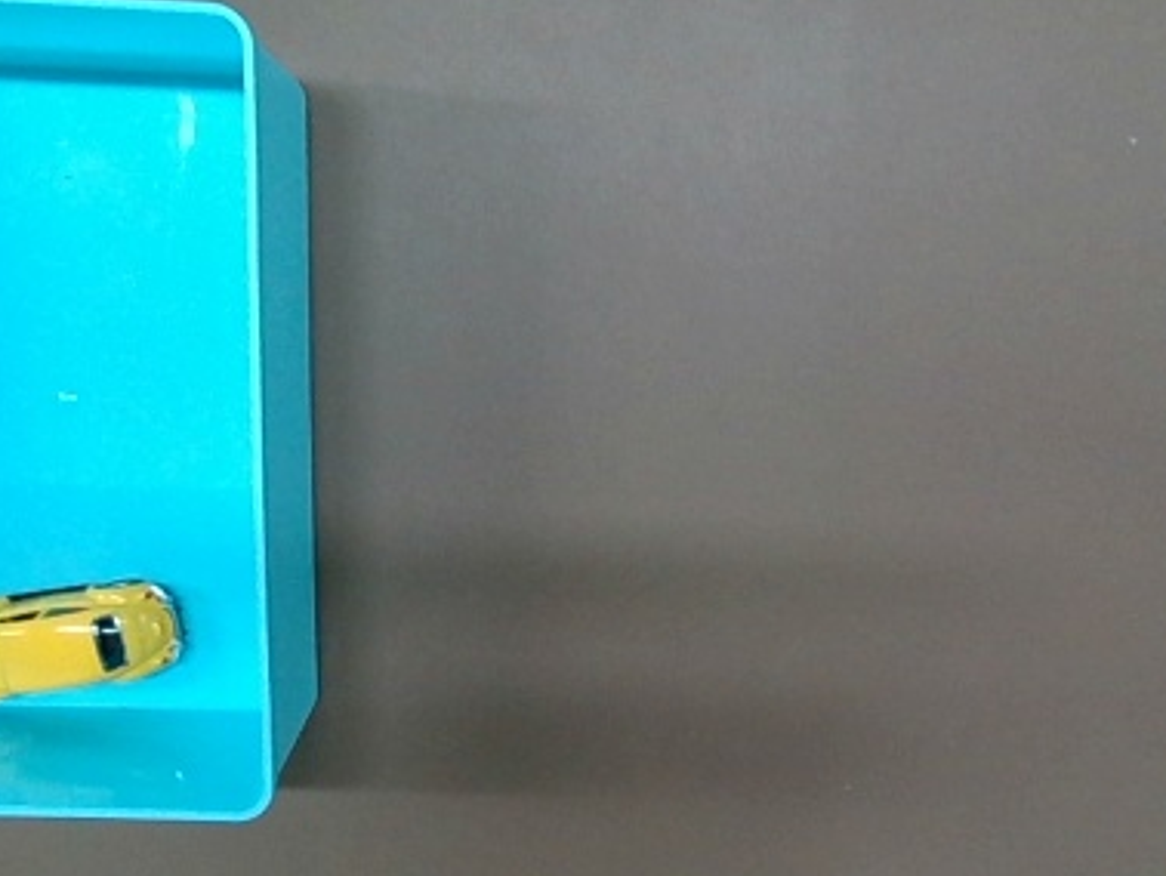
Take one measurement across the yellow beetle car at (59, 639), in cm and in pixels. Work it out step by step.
Actual span ≈ 4.4 cm
Opposite edges: (52, 590), (66, 685)
Apparent span = √((66 − 52)² + (685 − 590)²) = 96 px
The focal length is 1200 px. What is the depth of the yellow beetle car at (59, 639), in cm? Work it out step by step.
Distance from the camera = focal length × actual span / apparent span = 1200 × 4.4 / 96 = 55.0 cm
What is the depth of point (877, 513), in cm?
58.8
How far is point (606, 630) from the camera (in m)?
0.591
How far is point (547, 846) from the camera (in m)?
0.610
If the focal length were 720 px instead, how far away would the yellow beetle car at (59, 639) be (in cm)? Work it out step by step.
Distance from the camera = focal length × actual span / apparent span = 720 × 4.4 / 96 = 33.0 cm
